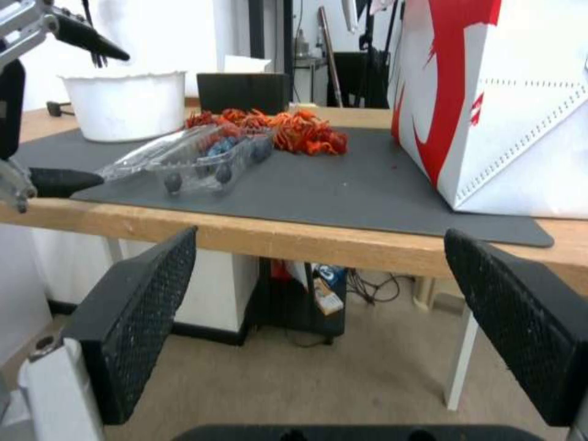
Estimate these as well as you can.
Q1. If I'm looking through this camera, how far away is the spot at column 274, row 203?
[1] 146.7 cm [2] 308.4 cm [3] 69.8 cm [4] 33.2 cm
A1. [4]

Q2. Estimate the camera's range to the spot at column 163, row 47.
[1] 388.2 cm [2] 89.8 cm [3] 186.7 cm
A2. [2]

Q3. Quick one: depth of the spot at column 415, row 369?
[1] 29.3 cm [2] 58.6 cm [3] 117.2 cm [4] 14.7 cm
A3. [3]

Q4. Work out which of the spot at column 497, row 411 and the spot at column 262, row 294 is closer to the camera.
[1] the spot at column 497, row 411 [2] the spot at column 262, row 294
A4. [1]

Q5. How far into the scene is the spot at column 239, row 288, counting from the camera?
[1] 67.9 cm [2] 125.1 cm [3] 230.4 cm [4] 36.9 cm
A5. [2]

